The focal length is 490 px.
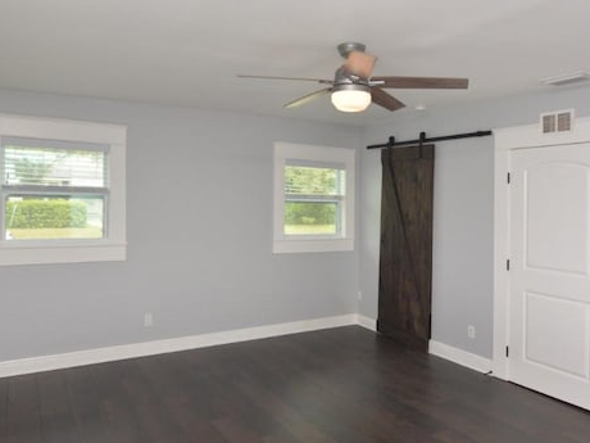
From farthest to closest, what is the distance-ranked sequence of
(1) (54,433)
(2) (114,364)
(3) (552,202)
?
1. (2) (114,364)
2. (3) (552,202)
3. (1) (54,433)

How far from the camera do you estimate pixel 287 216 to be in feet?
18.7

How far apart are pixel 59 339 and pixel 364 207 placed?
3617 mm

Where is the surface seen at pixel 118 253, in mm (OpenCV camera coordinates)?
(-1695, 314, 4754)

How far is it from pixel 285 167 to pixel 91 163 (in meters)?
2.04

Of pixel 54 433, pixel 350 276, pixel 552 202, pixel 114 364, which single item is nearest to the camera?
pixel 54 433

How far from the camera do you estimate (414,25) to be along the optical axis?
8.56 ft

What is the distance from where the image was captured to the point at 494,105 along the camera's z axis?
4385mm

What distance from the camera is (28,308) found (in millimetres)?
4417

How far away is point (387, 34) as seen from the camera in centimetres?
273

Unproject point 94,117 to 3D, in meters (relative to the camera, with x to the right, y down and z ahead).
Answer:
(-1.86, -0.96, 4.65)

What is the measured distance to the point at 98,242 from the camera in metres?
4.68

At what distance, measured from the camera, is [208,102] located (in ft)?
15.5

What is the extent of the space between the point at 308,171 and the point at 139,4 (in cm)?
355

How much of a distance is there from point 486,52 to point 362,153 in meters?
3.07

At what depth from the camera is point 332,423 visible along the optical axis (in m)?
3.39

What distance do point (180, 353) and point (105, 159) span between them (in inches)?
80.3

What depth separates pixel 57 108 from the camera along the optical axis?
4.50m

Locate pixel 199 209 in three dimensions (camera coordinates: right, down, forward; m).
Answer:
(-0.99, -0.12, 5.15)

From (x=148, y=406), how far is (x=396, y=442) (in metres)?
1.87

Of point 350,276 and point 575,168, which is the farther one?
point 350,276

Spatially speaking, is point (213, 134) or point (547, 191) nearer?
point (547, 191)

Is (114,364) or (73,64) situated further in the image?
(114,364)
